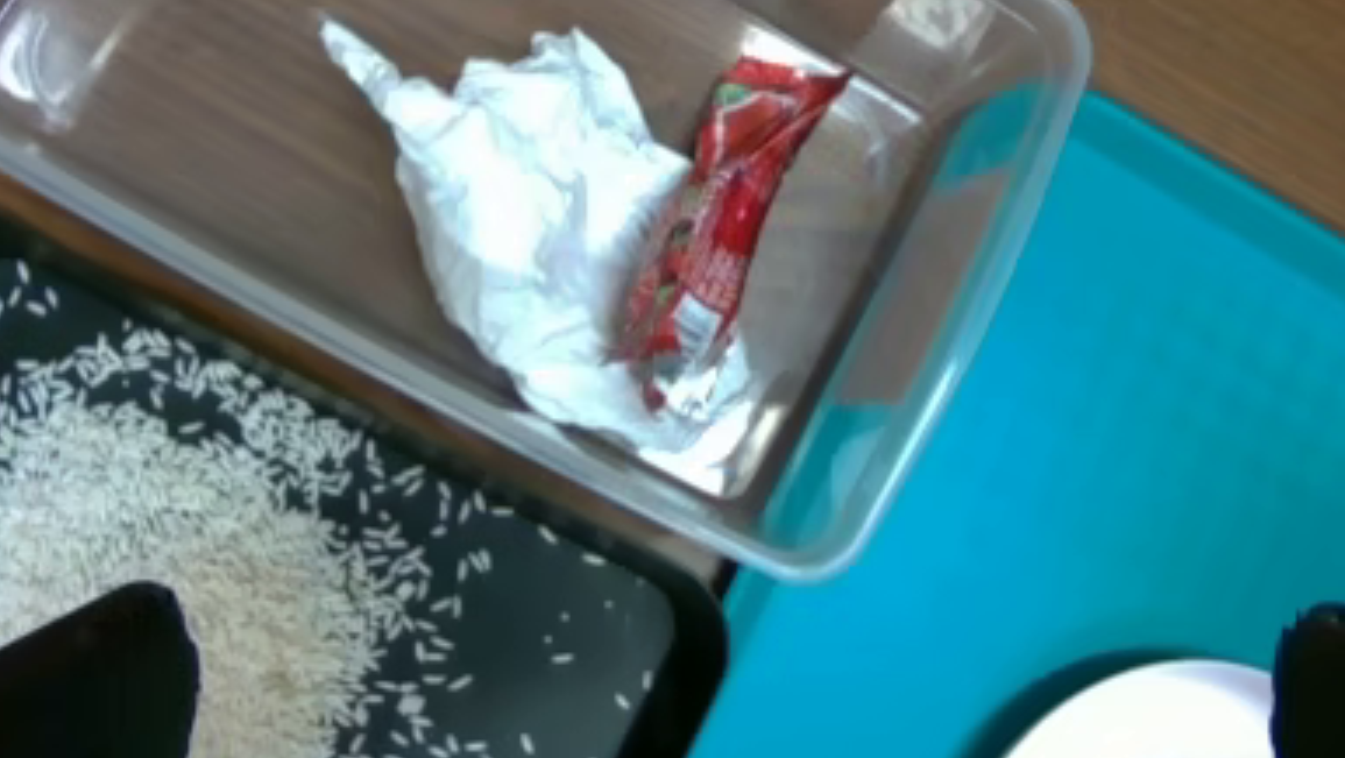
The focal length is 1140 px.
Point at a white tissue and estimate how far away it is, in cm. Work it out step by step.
Pixel: (539, 176)
Edge pixels: (438, 290), (680, 181)
Size in the image = √((680 - 438)² + (290 - 181)²) = 265 px
True size ≈ 8.4 cm
Distance from the camera = focal length × true size / size in the image = 1140 × 8.4 / 265 = 36.1 cm
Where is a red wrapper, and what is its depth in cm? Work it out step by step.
Pixel: (773, 99)
Edge pixels: (668, 207), (758, 245)
Size in the image = √((758 - 668)² + (245 - 207)²) = 98 px
True size ≈ 3.1 cm
Distance from the camera = focal length × true size / size in the image = 1140 × 3.1 / 98 = 36.1 cm
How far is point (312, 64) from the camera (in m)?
0.38
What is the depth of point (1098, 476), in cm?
41.2
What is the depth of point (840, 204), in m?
0.41
